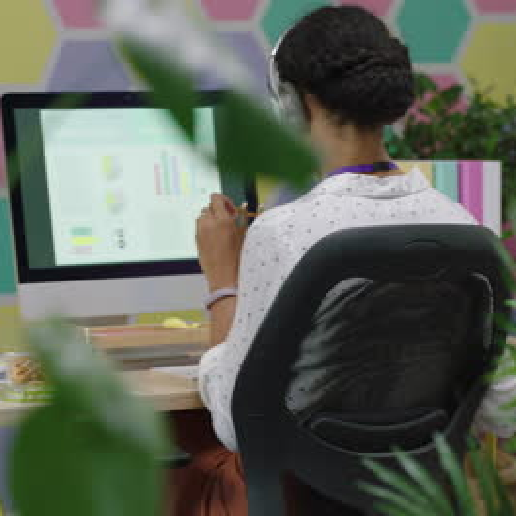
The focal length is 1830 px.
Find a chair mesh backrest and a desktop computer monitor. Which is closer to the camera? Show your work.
Chair mesh backrest: at (391, 346), depth ≈ 293.5 cm
Desktop computer monitor: at (110, 202), depth ≈ 373.1 cm
Compare the depths: 293.5 < 373.1
Closer: chair mesh backrest
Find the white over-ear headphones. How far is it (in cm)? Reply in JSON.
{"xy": [284, 92], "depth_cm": 326.8}
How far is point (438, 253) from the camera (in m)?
2.823
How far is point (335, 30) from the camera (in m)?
3.219
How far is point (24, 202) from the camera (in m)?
3.646
